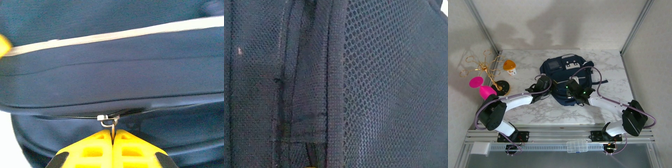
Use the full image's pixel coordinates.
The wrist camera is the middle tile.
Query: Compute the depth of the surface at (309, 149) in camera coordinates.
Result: Somewhere near 9.4 centimetres.
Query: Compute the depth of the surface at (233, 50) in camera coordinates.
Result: Somewhere near 10.2 centimetres.
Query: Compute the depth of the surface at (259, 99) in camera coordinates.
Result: Somewhere near 10.7 centimetres.
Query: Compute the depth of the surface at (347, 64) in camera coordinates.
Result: Somewhere near 9.5 centimetres.
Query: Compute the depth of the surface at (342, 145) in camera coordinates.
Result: Somewhere near 8.4 centimetres.
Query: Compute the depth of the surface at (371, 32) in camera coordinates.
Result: Somewhere near 10.5 centimetres.
